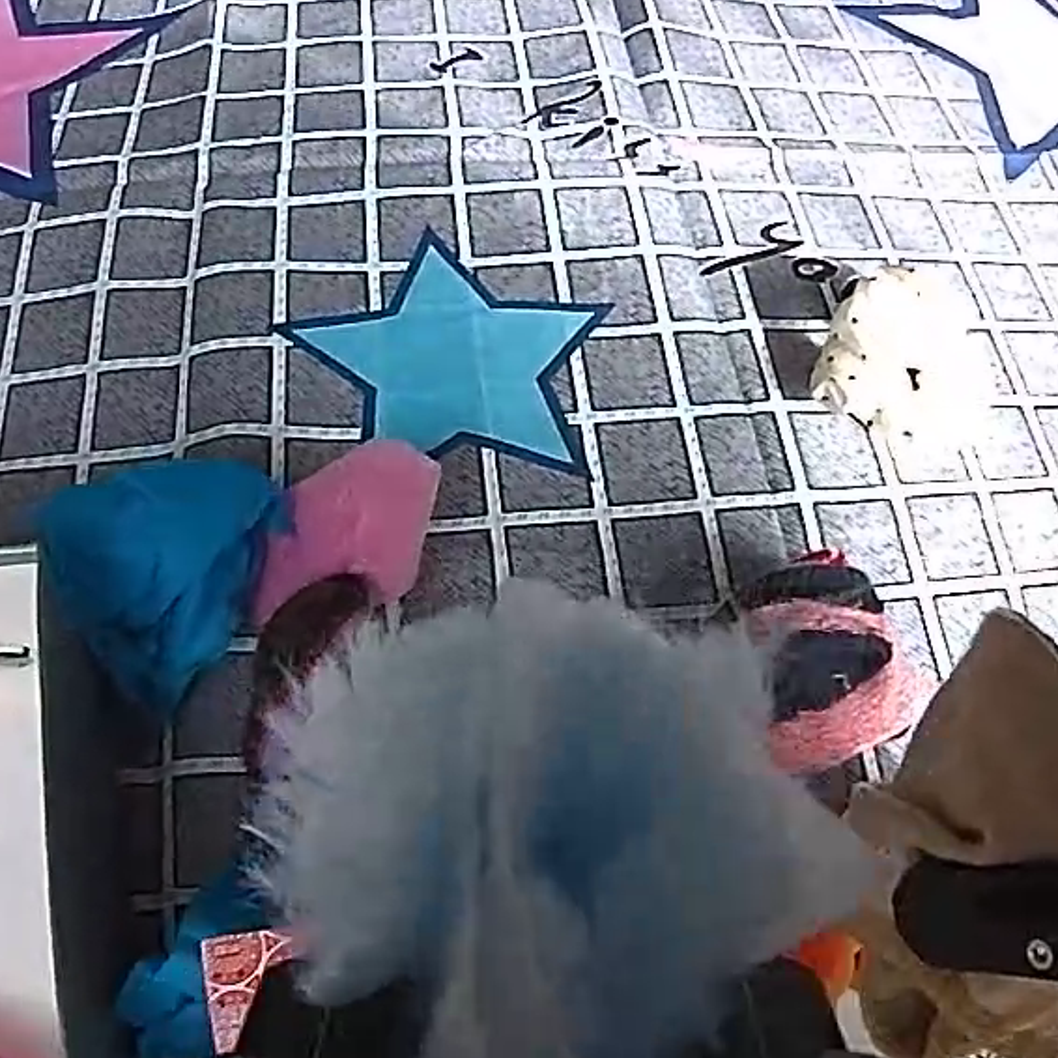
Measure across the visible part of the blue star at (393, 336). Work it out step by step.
True size ~ 10.9 cm
Edge pixels: (291, 321), (559, 362)
Size in the image = sqrt((559 - 291)**2 + (362 - 321)**2) = 271 px
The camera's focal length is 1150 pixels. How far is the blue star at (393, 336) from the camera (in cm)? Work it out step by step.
Depth = focal length * true size / size in the image = 1150 * 10.9 / 271 = 46.3 cm
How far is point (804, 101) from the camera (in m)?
0.553
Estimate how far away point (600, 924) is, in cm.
8.3
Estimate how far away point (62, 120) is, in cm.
50.6
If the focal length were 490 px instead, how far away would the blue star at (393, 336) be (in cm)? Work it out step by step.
Depth = focal length * true size / size in the image = 490 * 10.9 / 271 = 19.7 cm
